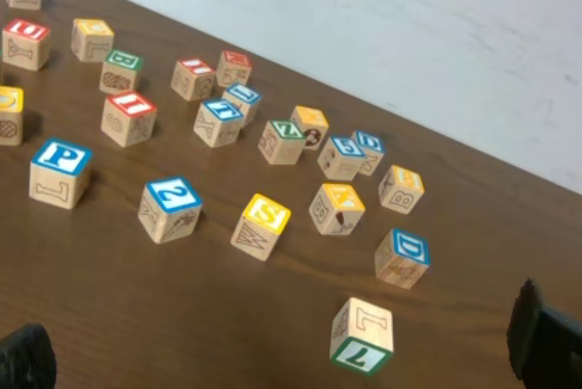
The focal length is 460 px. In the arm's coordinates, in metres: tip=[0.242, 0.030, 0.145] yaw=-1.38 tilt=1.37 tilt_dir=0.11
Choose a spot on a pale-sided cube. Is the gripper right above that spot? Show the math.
Pale-sided cube: pixel (171, 200)
Spot straight below the gripper: below the picture
Gap right in the picture ≈ -0.028 m
Gap up in the picture ≈ 0.181 m
Picture right, in the arm's axes = (cos(yaw), sin(yaw)) = (cos(-1.38), sin(-1.38)) = (0.190, -0.982)
Picture up, in the arm's axes = (-sin(yaw), cos(yaw)) = (0.982, 0.190)
Move = gap right * picture right + gap up * picture up = -0.028 * (0.190, -0.982) + 0.181 * (0.982, 0.190) = (0.172, 0.062) m
Goal = tip + move = (0.242, 0.030) + (0.172, 0.062) = (0.414, 0.092) m
Distance to move = sqrt(0.172^2 + 0.062^2) = 0.183 m
Lined up (within 0.02 m)? 0.183 >= 0.02, so no
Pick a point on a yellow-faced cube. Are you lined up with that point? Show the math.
Yellow-faced cube: pixel (265, 216)
Spot straight below the gripper: below the picture
Gap right in the picture ≈ 0.036 m
Gap up in the picture ≈ 0.189 m
Picture right, in the arm's axes = (cos(yaw), sin(yaw)) = (cos(-1.38), sin(-1.38)) = (0.190, -0.982)
Picture up, in the arm's axes = (-sin(yaw), cos(yaw)) = (0.982, 0.190)
Move = gap right * picture right + gap up * picture up = 0.036 * (0.190, -0.982) + 0.189 * (0.982, 0.190) = (0.192, 0.001) m
Goal = tip + move = (0.242, 0.030) + (0.192, 0.001) = (0.434, 0.031) m
Distance to move = sqrt(0.192^2 + 0.001^2) = 0.192 m
Lined up (within 0.02 m)? 0.192 >= 0.02, so no
